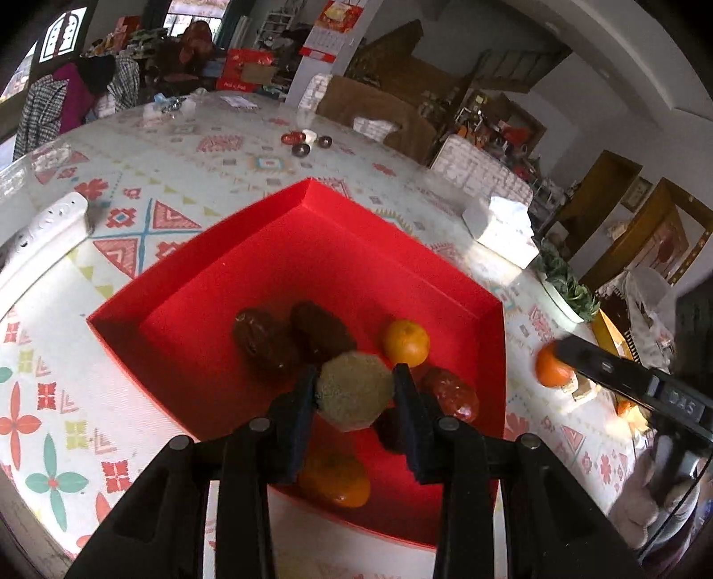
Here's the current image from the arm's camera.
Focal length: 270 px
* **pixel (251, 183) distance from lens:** 275 millimetres
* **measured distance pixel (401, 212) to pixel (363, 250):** 148 millimetres
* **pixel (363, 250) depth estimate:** 264 millimetres
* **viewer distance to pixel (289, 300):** 189 millimetres
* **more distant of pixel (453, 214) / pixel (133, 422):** pixel (453, 214)
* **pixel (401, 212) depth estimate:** 376 millimetres
